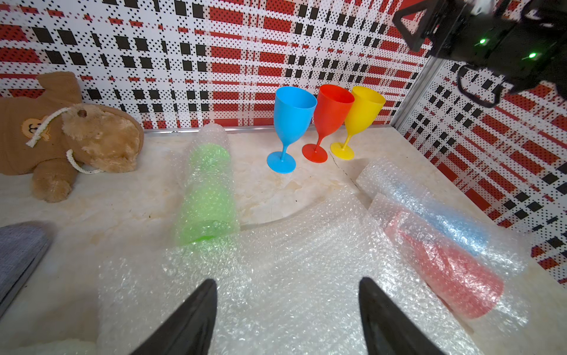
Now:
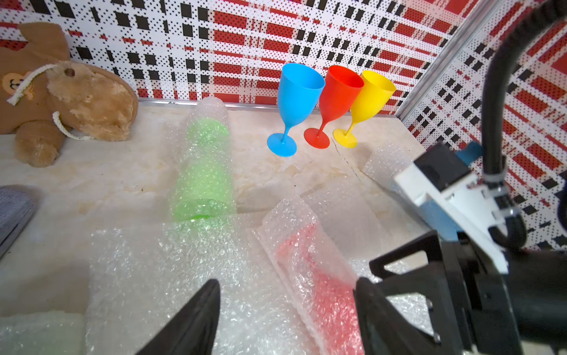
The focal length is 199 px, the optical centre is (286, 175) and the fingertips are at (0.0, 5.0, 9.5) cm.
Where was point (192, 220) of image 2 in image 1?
[194, 243]
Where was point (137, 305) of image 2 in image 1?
[145, 331]
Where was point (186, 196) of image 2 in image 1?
[191, 219]
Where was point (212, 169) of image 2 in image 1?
[215, 191]
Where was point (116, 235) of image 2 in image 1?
[122, 264]
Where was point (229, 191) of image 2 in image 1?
[232, 211]
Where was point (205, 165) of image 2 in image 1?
[208, 188]
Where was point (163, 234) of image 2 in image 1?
[167, 259]
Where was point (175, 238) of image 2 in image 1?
[179, 262]
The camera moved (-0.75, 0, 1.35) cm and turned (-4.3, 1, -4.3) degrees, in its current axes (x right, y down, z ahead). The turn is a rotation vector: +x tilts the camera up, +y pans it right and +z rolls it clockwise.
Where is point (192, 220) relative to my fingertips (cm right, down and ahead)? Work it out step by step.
In image 1: (194, 243)
Lens distortion: small
Corrected for the turn = (194, 243) rotated by (4.3, -1, 4.3) degrees = (188, 220)
Parallax in x = 188 - 192 = -4 px, too small to triangulate
Estimated depth: about 23.5 cm
Right of the camera: about -11.1 cm
Down from the camera: about 5.0 cm
Offset = (right, down, depth) - fingertips = (-11.1, 5.0, 23.5) - (0.0, 5.0, 9.5) = (-11.1, 0.0, 14.0) cm
Between the fingers? no
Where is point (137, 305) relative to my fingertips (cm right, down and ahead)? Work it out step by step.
In image 1: (145, 331)
Lens distortion: small
Corrected for the turn = (145, 331) rotated by (4.3, -1, 4.3) degrees = (137, 300)
Parallax in y = 300 - 305 = -5 px, too small to triangulate
Estimated depth: about 17.5 cm
Right of the camera: about -13.1 cm
Down from the camera: about 10.7 cm
Offset = (right, down, depth) - fingertips = (-13.1, 10.7, 17.5) - (0.0, 5.0, 9.5) = (-13.1, 5.7, 8.0) cm
Between the fingers? no
